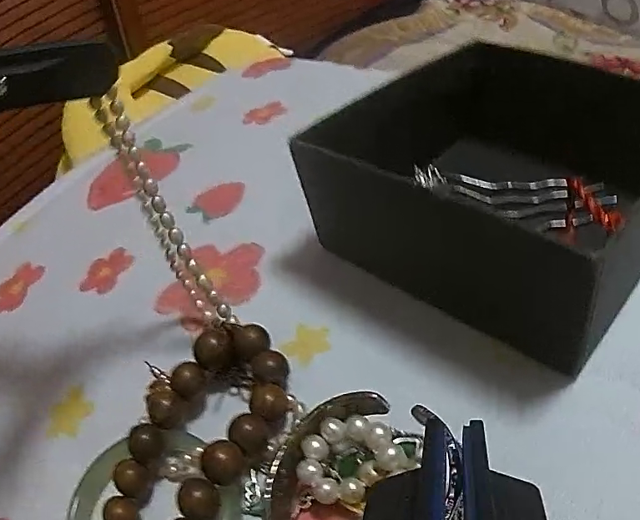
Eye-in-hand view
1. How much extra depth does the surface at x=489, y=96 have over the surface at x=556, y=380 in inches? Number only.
3.9
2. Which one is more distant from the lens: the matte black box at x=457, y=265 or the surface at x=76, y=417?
surface at x=76, y=417
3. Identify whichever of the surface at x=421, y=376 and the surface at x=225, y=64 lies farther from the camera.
surface at x=225, y=64
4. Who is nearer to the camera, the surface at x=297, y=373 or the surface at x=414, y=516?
surface at x=414, y=516
